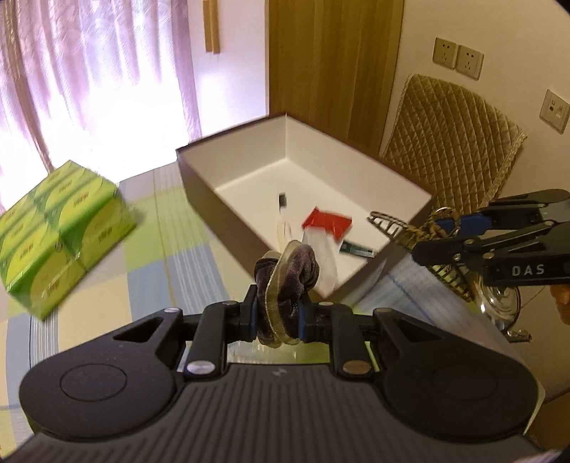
depth from camera for the checked green-and-blue tablecloth located at (170, 227)
(Unit: cm)
Write "skip" for anything that's not in the picture. 42.7 centimetres
Camera-wise, point (161, 15) or point (311, 60), which is closer? point (311, 60)
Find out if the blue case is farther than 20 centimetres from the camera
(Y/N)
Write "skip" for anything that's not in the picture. skip
Give a pixel on the green wrapped tissue packs, and its distance along the optical axis in cm. Write "skip" for anything that's not in the picture. (60, 227), 29.0 centimetres
